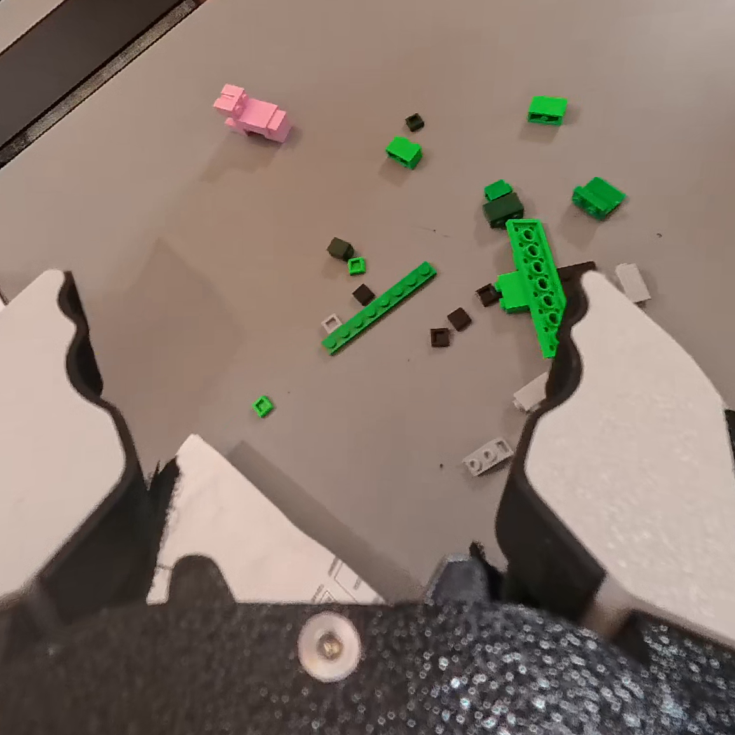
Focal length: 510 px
camera to the pink pig at <254, 114> distance pls
I need it in millimeters. The camera is 268 mm from the pink pig at <254, 114>.
Estimate how far the pink pig at <254, 114> lies from pixel <414, 40> in the physical scene. I need it in millimeters. Roughly 102 mm in a straight line.
Between pixel <607, 137> and pixel <714, 460>, what's the distance, in millimeters? It's about 210 mm.
If I'm looking through this camera, how far away is pixel <267, 147>, in millimeters? Looks like 281 mm.
At what distance from the camera does pixel <607, 137> appear, in millimeters? Estimated at 239 mm.
Tell me which of pixel <438, 149> and pixel <714, 460> is more distant from the lens. Looks like pixel <438, 149>.
